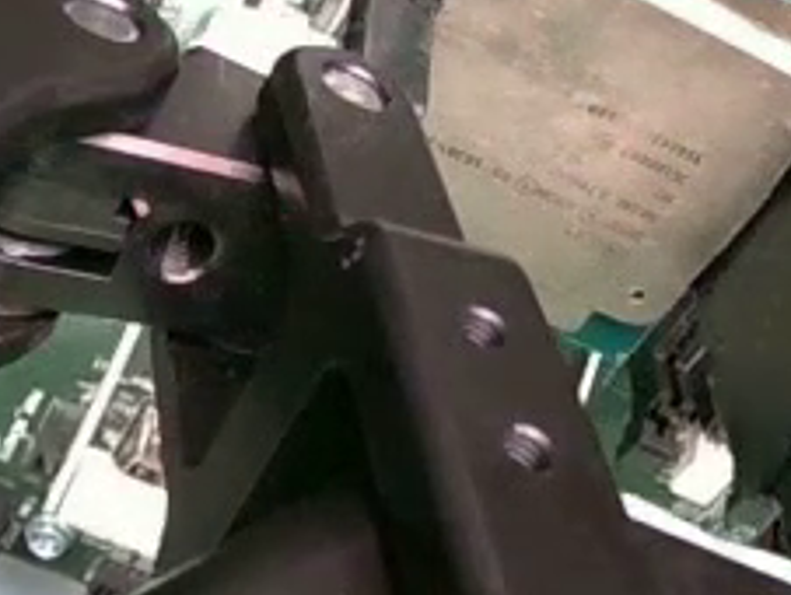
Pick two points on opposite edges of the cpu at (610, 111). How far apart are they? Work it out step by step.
True span ≈ 4.3 cm
Endpoints: (437, 3), (760, 206)
Span in pixels = sqrt((760 - 437)^2 + (206 - 3)^2) = 381 px
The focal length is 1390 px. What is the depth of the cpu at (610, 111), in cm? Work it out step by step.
Depth = focal length * true span / span in pixels = 1390 * 4.3 / 381 = 15.7 cm
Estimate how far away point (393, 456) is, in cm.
7.9
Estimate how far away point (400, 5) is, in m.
0.136
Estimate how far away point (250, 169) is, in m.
0.109
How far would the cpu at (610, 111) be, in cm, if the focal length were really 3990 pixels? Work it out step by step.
Depth = focal length * true span / span in pixels = 3990 * 4.3 / 381 = 45.0 cm
